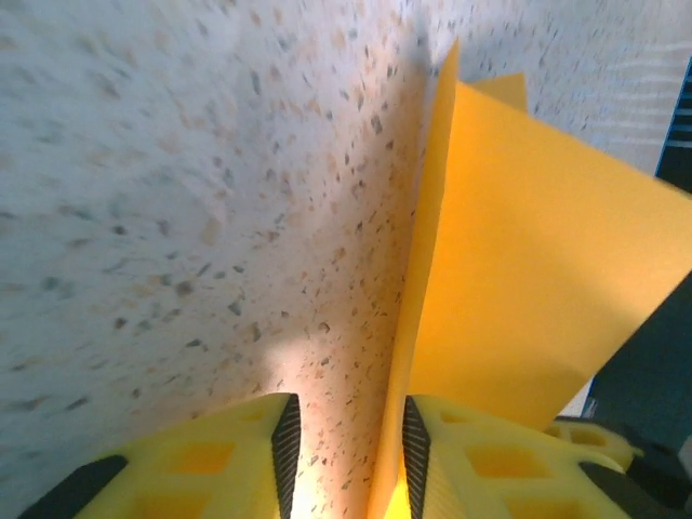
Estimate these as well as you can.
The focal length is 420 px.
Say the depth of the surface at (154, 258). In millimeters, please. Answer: About 70 millimeters from the camera.
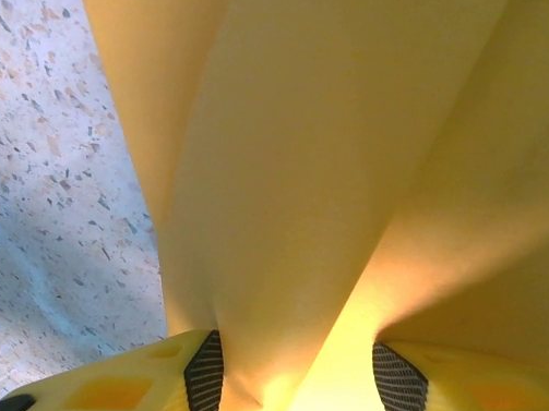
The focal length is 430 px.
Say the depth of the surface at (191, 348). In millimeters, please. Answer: About 80 millimeters from the camera.
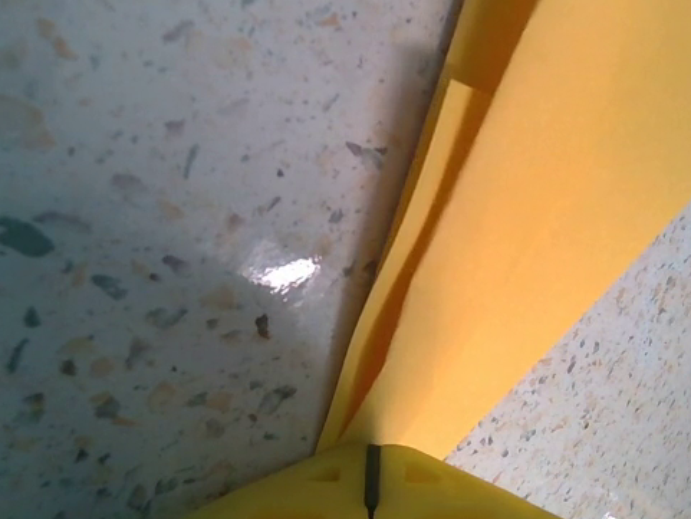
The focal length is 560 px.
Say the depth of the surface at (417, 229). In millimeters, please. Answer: About 81 millimeters from the camera.
